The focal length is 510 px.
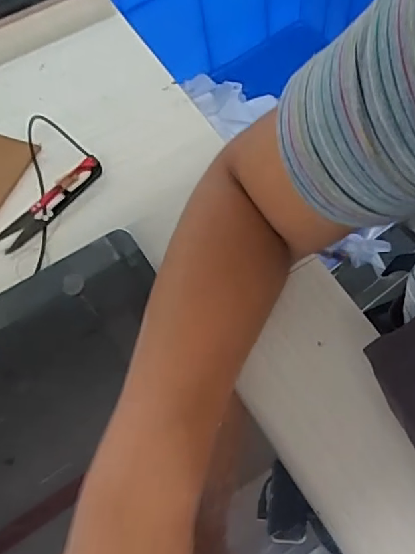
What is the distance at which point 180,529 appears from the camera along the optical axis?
230 mm

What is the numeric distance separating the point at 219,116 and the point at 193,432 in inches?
20.71

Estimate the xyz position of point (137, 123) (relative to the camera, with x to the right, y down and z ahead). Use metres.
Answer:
(-0.059, -0.137, 0.492)

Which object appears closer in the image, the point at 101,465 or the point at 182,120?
the point at 101,465

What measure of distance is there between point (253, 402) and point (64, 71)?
1.245 feet

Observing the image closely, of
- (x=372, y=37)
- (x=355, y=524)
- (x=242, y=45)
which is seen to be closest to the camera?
(x=372, y=37)

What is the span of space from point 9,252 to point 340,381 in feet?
0.93

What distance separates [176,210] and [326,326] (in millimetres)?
167

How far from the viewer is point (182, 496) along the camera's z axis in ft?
0.77

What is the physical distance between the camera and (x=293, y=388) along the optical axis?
0.35 meters

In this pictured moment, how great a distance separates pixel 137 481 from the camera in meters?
0.23

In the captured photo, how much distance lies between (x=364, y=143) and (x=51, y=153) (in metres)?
0.33

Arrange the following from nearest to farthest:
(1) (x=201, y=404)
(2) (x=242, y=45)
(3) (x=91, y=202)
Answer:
1. (1) (x=201, y=404)
2. (3) (x=91, y=202)
3. (2) (x=242, y=45)

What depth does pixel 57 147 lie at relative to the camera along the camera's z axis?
1.591 ft

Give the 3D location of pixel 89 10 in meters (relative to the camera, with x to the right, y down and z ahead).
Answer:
(-0.111, -0.263, 0.556)

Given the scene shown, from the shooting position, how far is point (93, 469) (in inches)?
9.00

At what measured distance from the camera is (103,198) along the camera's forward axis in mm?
456

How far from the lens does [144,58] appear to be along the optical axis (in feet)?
1.74

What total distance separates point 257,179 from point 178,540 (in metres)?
0.20

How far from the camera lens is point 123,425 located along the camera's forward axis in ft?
0.78

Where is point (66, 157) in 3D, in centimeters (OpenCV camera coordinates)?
(-11.7, -10.1, 47.9)

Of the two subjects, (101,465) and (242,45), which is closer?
(101,465)

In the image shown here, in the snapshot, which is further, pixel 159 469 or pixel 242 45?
pixel 242 45
